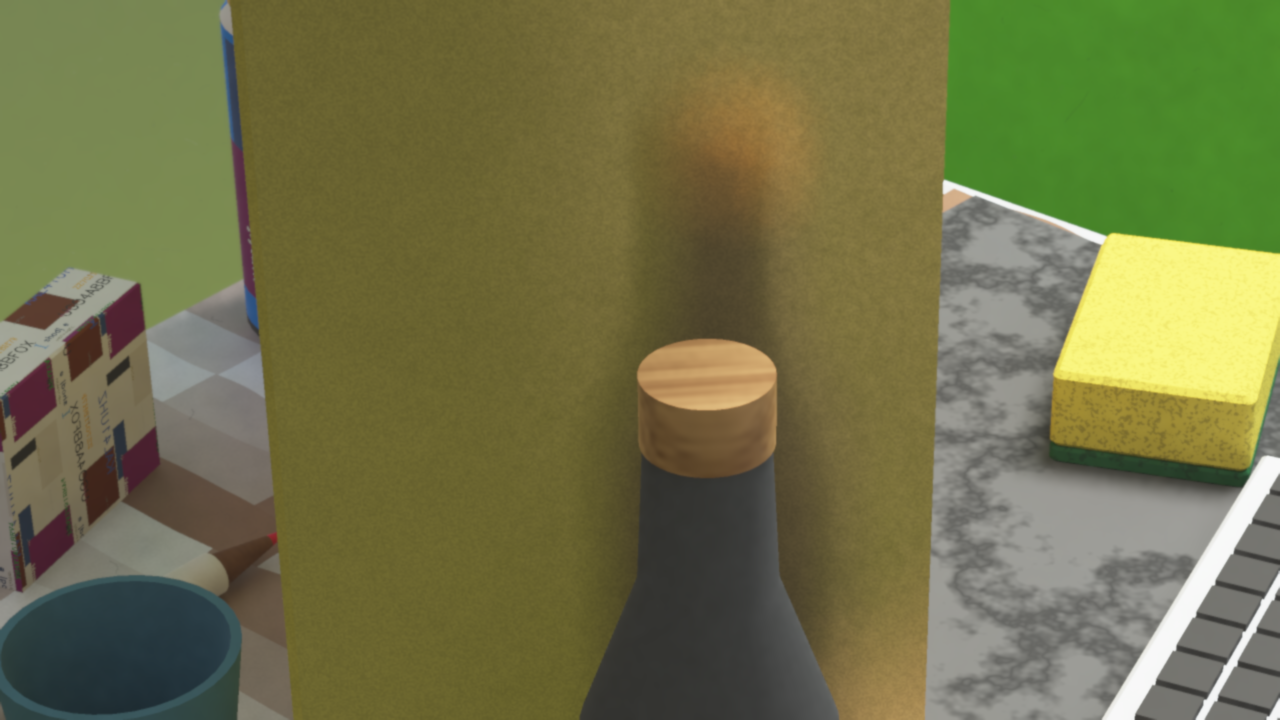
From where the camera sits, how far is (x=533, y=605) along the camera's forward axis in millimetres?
797

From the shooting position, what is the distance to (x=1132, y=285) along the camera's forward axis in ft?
3.670

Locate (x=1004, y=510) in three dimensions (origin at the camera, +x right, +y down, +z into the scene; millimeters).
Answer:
(120, 50, 1061)

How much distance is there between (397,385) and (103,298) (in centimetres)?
30.9

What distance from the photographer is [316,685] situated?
32.02 inches

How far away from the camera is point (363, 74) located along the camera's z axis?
2.380 feet

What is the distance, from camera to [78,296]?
3.453 feet

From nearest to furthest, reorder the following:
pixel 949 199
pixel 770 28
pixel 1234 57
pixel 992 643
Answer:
pixel 770 28 < pixel 992 643 < pixel 949 199 < pixel 1234 57

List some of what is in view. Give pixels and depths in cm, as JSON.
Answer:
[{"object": "sponge", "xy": [1169, 361], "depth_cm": 107.4}]

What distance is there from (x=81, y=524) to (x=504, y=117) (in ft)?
1.238

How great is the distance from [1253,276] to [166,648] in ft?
1.395

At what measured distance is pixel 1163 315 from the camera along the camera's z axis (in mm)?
1100

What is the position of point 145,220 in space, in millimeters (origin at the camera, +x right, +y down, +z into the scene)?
(-397, -112, 2585)

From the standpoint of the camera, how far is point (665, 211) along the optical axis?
0.739 metres

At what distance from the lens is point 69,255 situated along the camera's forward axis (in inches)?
99.84

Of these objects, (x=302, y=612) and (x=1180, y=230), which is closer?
(x=302, y=612)

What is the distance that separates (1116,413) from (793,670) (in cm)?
37.6

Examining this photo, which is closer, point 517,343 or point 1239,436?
point 517,343
